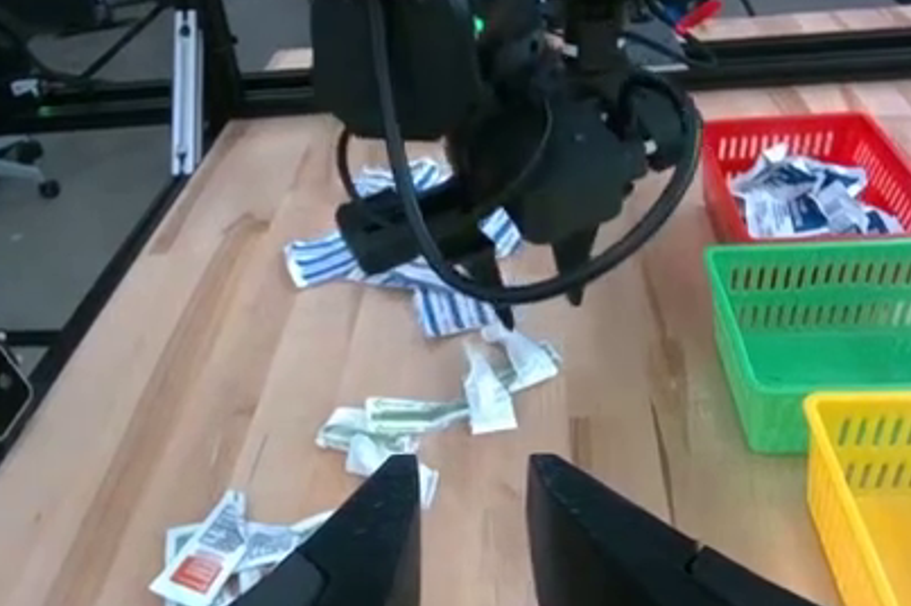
[request] distance left right from fingers to the thin white packet seen at column 188, row 584 in millimetres?
[reply] left by 116
[request] distance left right from fingers to the small packet seen at column 401, row 417 in millimetres?
[reply] left by 21
[request] quick one: wrist camera frame, up or down for the fingers to point at the thin white packet seen at column 188, row 584
[reply] down
[request] Where along the depth axis is the small packet seen at column 401, row 417, counting from the camera in millimetres? Number only.
[reply] 402
